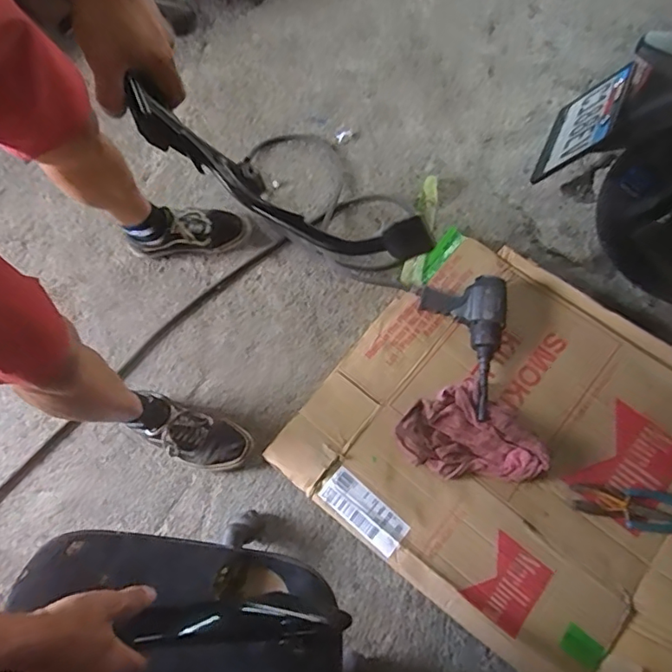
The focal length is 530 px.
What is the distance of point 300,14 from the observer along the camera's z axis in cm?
165.4

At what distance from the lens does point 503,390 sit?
116.3 cm

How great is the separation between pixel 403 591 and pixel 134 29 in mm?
985

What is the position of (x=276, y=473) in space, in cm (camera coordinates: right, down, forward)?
(-12.1, 28.0, 109.2)

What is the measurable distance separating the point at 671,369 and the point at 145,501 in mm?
1148

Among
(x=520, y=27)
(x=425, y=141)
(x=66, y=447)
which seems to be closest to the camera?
(x=66, y=447)

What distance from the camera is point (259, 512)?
3.515ft

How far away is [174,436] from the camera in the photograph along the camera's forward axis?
1042 millimetres

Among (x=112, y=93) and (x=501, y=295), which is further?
(x=501, y=295)

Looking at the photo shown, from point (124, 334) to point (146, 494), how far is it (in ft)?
1.214

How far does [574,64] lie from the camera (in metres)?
1.545

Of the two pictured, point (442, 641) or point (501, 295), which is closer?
point (442, 641)

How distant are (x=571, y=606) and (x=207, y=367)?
2.815 feet

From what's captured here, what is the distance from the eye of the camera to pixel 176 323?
1.233 m

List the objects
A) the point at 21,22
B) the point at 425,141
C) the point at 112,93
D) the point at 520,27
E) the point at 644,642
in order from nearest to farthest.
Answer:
the point at 112,93 < the point at 21,22 < the point at 644,642 < the point at 425,141 < the point at 520,27

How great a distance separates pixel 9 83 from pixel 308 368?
29.51 inches

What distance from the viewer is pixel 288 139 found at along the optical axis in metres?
1.447

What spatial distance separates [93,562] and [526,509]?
30.77 inches

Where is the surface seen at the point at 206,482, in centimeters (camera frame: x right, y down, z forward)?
(-26.6, 30.1, 109.8)

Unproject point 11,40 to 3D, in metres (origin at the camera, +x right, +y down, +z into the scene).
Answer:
(-0.344, -0.314, 0.567)

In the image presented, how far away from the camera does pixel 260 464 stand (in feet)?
3.615

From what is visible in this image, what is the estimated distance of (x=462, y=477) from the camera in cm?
106.8
